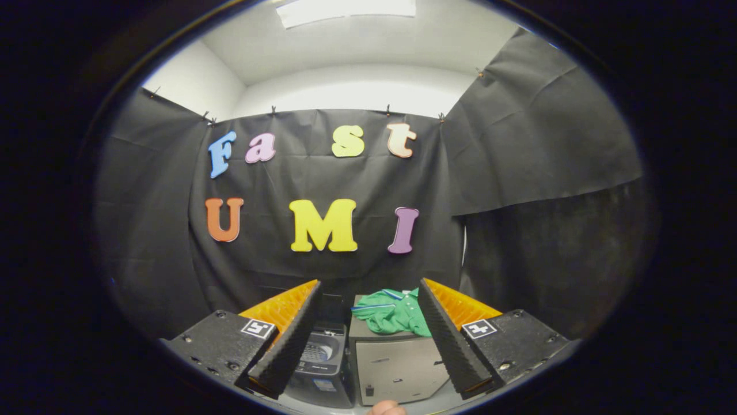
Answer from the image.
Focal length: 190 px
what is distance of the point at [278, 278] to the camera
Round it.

89 cm

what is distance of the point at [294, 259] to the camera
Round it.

91 cm

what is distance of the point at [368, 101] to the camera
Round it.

110 cm

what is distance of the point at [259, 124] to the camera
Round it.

96 cm

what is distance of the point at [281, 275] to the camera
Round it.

89 cm

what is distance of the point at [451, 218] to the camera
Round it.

96 cm

